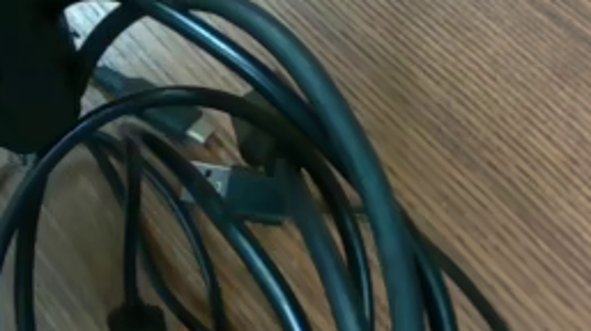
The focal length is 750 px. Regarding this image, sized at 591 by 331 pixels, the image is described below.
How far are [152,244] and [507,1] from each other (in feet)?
0.407

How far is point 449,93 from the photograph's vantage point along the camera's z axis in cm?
22.5

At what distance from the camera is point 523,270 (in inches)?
8.41

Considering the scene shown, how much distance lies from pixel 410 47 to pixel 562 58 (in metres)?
0.040

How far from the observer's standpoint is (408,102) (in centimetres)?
22.4

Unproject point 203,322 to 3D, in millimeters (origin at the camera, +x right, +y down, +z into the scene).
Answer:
(-26, 44, 210)

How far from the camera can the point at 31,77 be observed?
11.7 centimetres

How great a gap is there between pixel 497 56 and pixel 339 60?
0.043 metres

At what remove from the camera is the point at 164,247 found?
0.215 meters

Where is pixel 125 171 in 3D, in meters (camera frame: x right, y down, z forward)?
(-0.050, 0.002, 0.217)

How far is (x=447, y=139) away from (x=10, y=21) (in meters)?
0.141

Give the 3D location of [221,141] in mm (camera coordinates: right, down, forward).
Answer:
(-22, -7, 222)

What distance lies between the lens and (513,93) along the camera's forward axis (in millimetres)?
225

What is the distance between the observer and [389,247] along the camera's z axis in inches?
4.29

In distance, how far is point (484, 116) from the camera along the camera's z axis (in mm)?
223

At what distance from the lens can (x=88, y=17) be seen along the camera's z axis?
231mm

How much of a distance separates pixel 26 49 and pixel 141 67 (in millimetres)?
115

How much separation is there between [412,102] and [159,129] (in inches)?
2.86
